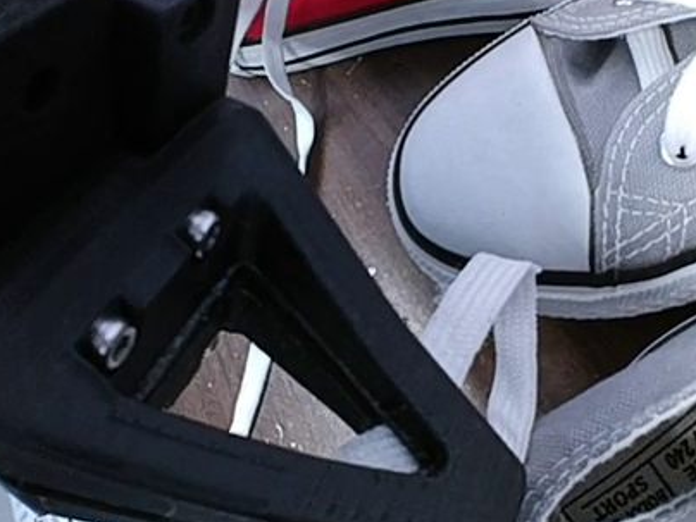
> Can you tell how far the point at (42, 252) is from the camera, in centimetres?
About 6.6 cm.
> Can you tell how far the point at (559, 491) is from the camera, in centimetres?
About 8.5 cm.
> Can you tell how far the point at (338, 321) is from the camera, in centimetres?
About 8.6 cm.
> Can you tell how far the point at (414, 341) is from the camera, in centimetres?
About 8.7 cm.
> Can you tell how far the point at (379, 469) is from the camera, in centimetres?
About 7.6 cm.
> Can you tell how far the point at (159, 416) is from the camera, in centimetres?
About 6.5 cm.
